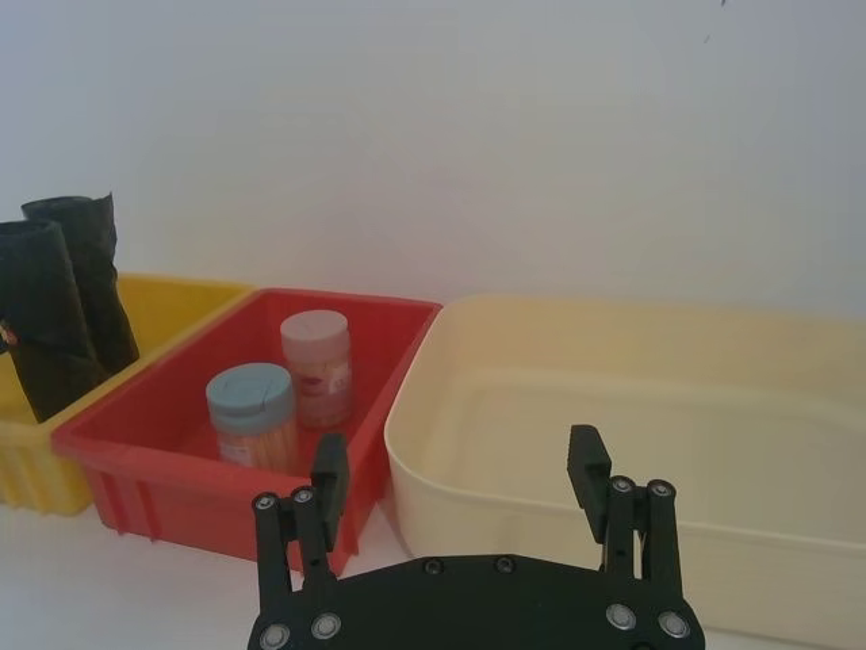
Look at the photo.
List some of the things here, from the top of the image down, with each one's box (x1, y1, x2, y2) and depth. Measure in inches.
- black plastic roll: [22, 194, 139, 375]; 16.4 in
- black plastic roll: [0, 221, 107, 421]; 14.5 in
- yellow plastic bin: [0, 275, 252, 515]; 21.0 in
- red plastic bin: [53, 290, 441, 573]; 11.2 in
- cream plastic bin: [386, 295, 866, 650]; 16.7 in
- jar with pink lid: [280, 310, 352, 428]; 15.0 in
- jar with blue lid: [206, 363, 298, 473]; 11.9 in

